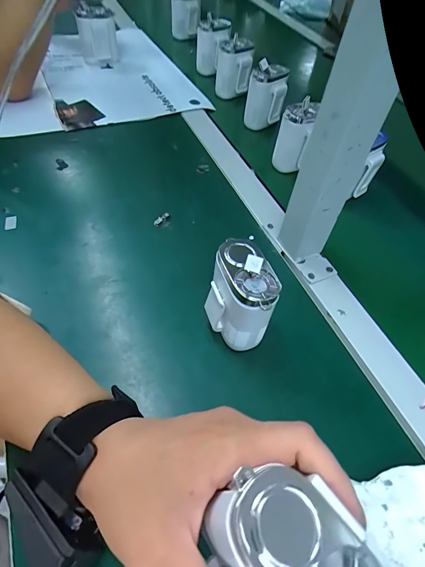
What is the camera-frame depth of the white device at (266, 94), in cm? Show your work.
Opposite edges: (265, 57), (253, 130)
True size across the view ≈ 11.7 cm
Size in pixels = √((265 − 253)² + (130 − 57)²) = 74 px
Focal length ≈ 340 px
Distance from the camera = focal length × true size / size in pixels = 340 × 11.7 / 74 = 53.8 cm
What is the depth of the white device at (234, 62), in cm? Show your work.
Opposite edges: (236, 32), (228, 100)
True size across the view ≈ 11.7 cm
Size in pixels = √((236 − 228)² + (100 − 32)²) = 68 px
Distance from the camera = focal length × true size / size in pixels = 340 × 11.7 / 68 = 58.5 cm
